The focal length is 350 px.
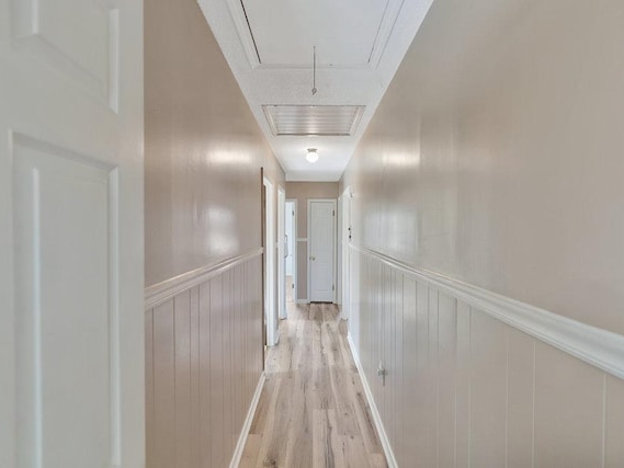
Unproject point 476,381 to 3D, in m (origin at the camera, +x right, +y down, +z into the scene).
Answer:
(0.48, 0.44, 1.02)

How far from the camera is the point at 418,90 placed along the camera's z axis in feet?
5.12

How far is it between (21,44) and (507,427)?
119cm

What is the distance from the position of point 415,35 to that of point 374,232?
4.65 feet

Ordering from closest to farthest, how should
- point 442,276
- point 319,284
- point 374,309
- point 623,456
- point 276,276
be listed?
point 623,456, point 442,276, point 374,309, point 276,276, point 319,284

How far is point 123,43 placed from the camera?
67 cm

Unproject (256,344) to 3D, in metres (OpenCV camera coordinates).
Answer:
(-0.46, 0.91, 2.85)

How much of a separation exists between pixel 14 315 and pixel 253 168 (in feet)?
7.95

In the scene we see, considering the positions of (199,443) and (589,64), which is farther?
(199,443)

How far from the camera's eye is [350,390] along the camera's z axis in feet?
9.89

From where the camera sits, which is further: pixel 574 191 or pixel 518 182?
pixel 518 182

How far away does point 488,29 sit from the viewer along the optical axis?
98 cm

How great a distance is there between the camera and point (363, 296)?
323 cm

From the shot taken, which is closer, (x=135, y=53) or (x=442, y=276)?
(x=135, y=53)

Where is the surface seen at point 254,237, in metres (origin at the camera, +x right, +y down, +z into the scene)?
(-0.47, 0.03, 2.82)

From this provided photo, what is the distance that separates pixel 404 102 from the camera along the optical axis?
70.1 inches

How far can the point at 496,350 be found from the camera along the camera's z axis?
0.92 m

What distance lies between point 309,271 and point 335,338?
200 cm

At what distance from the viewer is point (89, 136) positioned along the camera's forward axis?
562 mm

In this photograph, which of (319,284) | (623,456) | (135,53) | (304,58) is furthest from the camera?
(319,284)

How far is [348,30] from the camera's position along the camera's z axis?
163 cm

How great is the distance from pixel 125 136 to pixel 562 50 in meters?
0.88

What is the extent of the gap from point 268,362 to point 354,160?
2.38 meters
